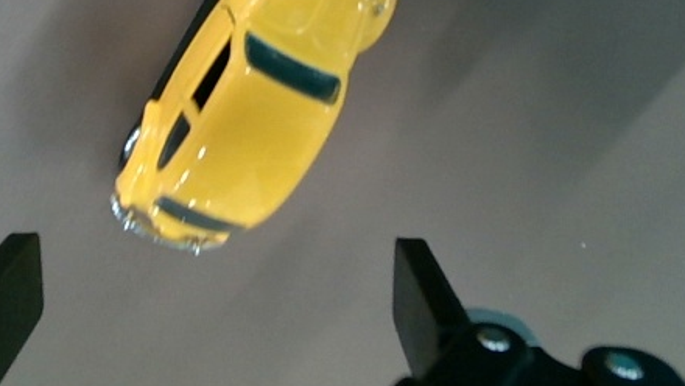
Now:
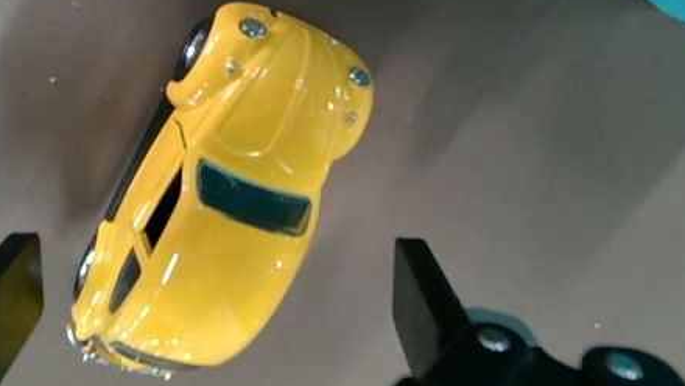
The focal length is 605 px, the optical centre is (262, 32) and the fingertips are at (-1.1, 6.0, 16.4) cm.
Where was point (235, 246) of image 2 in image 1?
[274, 109]
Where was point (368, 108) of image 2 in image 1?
[392, 4]
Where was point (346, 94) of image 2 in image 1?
out of view
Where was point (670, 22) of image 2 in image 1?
out of view
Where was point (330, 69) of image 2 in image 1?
out of view
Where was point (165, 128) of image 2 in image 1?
[212, 14]
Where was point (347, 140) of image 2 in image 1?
[374, 30]
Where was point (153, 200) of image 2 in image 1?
[201, 71]
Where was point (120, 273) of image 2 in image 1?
[168, 137]
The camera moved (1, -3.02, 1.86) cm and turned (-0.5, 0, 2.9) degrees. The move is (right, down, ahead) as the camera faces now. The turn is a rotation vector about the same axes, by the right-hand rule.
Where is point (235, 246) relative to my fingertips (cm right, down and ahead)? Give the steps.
Same point in image 1: (274, 109)
Lens distortion: small
Without the rotation = (274, 109) rotated by (0.5, 0, -2.9) degrees = (278, 103)
Parallax in y = 103 - 246 = -143 px
Pixels from centre = 103 - 32 = 71 px
Depth = (focal length * move down - pixels from centre * move ahead) / parallax = (605 * (-3.02) - 71 * 1.86) / (-143) = (-1827.1 - 132.06) / (-143) = -1959.16 / (-143) = 13.7 cm
Right of the camera = (x - centre x) * depth / focal length = (235 - 262) * 13.7 / 605 = -0.6 cm
Down from the camera = (y - centre y) * depth / focal length = (246 - 32) * 13.7 / 605 = 4.8 cm
From the fingertips = (right, down, depth) - fingertips = (-0.6, 4.8, 13.7) - (-1.1, 6.0, 16.4) = (0.5, -1.2, -2.7) cm
Would closing now pinch that exact spot? maybe
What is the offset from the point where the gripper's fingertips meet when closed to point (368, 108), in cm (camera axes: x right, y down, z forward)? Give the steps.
Same point in image 1: (392, 4)
Lens distortion: small
Without the rotation = (392, 4) rotated by (0.5, 0, -2.9) degrees = (390, -8)
Parallax in y = -8 - 108 = -116 px
Pixels from centre = -8 - 32 = -40 px
Depth = (focal length * move down - pixels from centre * move ahead) / parallax = (605 * (-3.02) - (-40) * 1.86) / (-116) = (-1827.1 - (-74.4)) / (-116) = -1752.7 / (-116) = 15.1 cm
Right of the camera = (x - centre x) * depth / focal length = (368 - 262) * 15.1 / 605 = 2.6 cm
Down from the camera = (y - centre y) * depth / focal length = (108 - 32) * 15.1 / 605 = 1.9 cm
From the fingertips = (right, down, depth) - fingertips = (2.6, 1.9, 15.1) - (-1.1, 6.0, 16.4) = (3.7, -4.1, -1.3) cm
Would closing now pinch that exact spot? no
